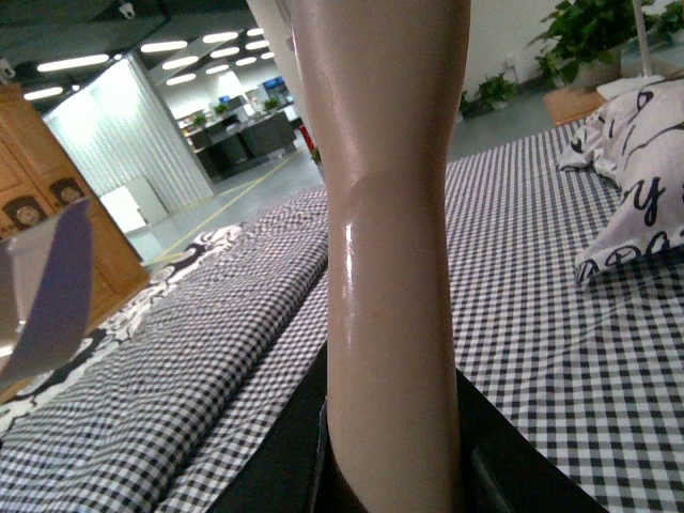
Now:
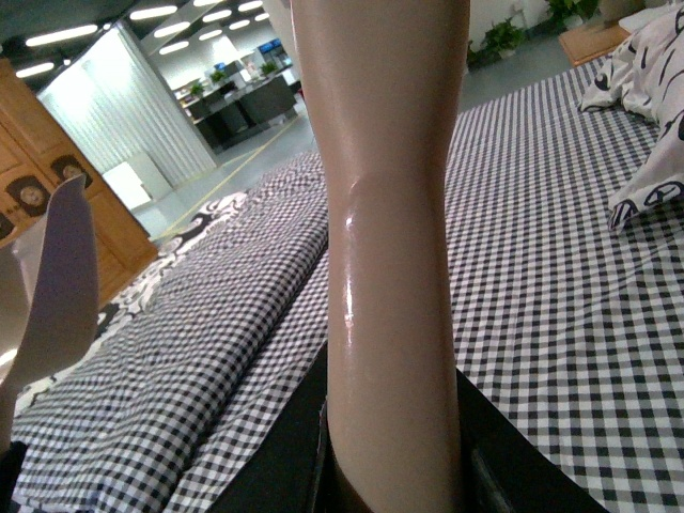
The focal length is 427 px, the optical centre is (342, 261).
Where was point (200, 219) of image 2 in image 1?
[193, 249]
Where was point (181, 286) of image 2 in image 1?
[170, 317]
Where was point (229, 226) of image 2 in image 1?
[221, 259]
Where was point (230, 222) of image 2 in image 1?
[222, 255]
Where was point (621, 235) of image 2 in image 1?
[585, 291]
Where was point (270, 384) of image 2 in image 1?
[250, 418]
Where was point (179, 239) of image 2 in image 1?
[171, 268]
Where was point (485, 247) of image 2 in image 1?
[463, 295]
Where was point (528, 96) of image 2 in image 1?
[512, 151]
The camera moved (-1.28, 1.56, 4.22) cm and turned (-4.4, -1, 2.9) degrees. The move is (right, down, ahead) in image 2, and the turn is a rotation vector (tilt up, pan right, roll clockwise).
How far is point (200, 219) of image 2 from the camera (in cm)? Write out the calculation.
In image 1: (193, 249)
Lens distortion: small
With the camera's turn undone = (193, 249) rotated by (4.4, 1, -2.9) degrees = (199, 224)
Parallax in y = 224 - 219 = 5 px, too small to triangulate
Depth ≈ 185.9 cm
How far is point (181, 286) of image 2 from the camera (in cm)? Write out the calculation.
In image 1: (170, 317)
Lens distortion: small
With the camera's turn undone = (170, 317) rotated by (4.4, 1, -2.9) degrees = (182, 292)
Parallax in y = 292 - 286 = 6 px, too small to triangulate
Depth ≈ 109.6 cm
